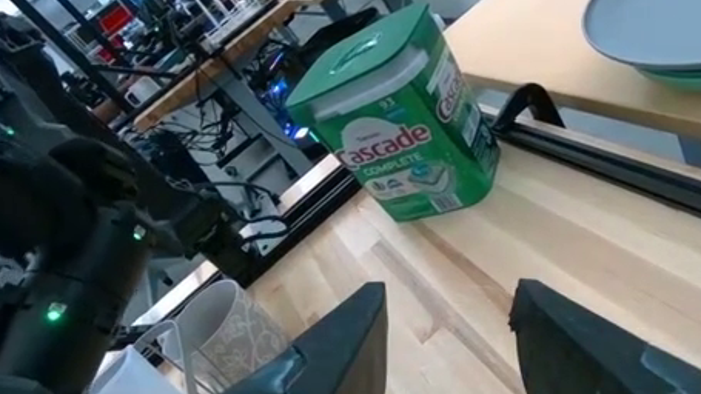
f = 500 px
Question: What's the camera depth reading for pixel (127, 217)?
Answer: About 32.8 cm

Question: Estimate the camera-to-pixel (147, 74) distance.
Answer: About 252.3 cm

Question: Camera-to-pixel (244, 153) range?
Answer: About 322.6 cm

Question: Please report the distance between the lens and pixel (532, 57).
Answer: About 73.3 cm

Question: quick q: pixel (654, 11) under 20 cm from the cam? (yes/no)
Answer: No

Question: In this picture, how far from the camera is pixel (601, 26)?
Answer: About 53.6 cm

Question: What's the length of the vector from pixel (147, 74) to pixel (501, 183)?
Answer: About 233.4 cm

